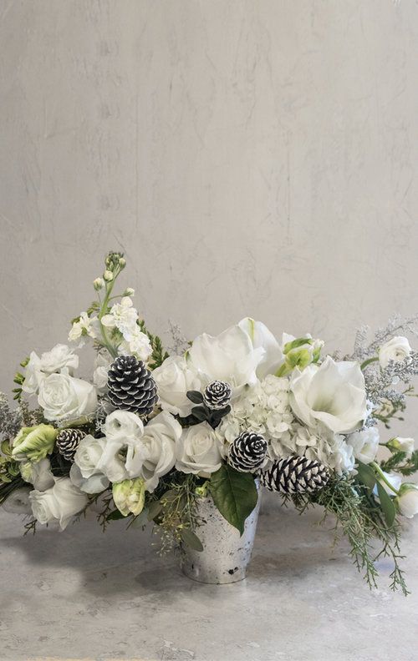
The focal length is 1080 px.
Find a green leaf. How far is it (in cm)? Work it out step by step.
Pixel: (233, 495)
Edge pixels: (224, 464), (243, 531)
Apparent span = √((243 - 224)² + (531 - 464)²) = 70 px
Physical span ≈ 8.1 cm
Depth = focal length × physical span / apparent span = 1080 × 8.1 / 70 = 125.0 cm
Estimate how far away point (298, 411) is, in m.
1.25
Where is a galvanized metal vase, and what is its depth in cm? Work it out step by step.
Pixel: (220, 547)
Edge pixels: (203, 582), (257, 485)
Apparent span = √((257 - 203)² + (582 - 485)²) = 111 px
Physical span ≈ 13.8 cm
Depth = focal length × physical span / apparent span = 1080 × 13.8 / 111 = 134.3 cm
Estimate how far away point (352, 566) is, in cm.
140.1
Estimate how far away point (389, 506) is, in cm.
131.2
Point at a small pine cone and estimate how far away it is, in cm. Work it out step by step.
Pixel: (295, 476)
Edge pixels: (259, 476), (328, 474)
Apparent span = √((328 - 259)² + (476 - 474)²) = 69 px
Physical span ≈ 8.0 cm
Depth = focal length × physical span / apparent span = 1080 × 8.0 / 69 = 125.2 cm
